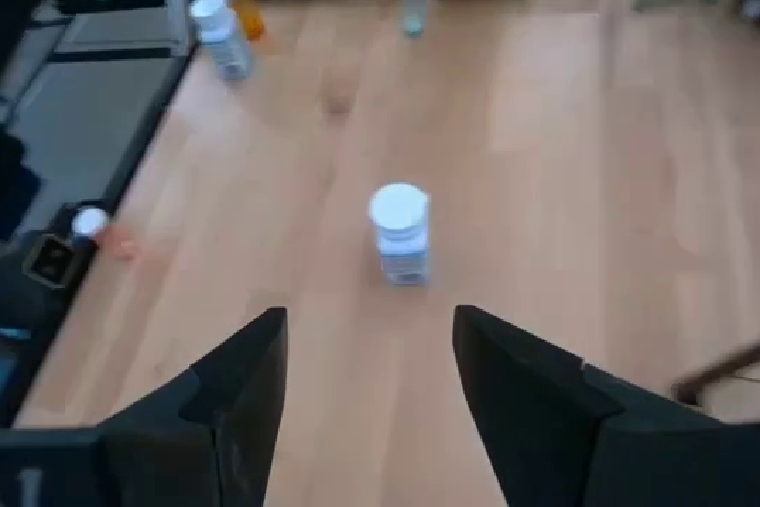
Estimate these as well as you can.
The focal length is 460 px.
Would you mind estimating how wide the white bottle at (400, 202) is (millimeters)?

The real-world width of the white bottle at (400, 202) is close to 36mm.

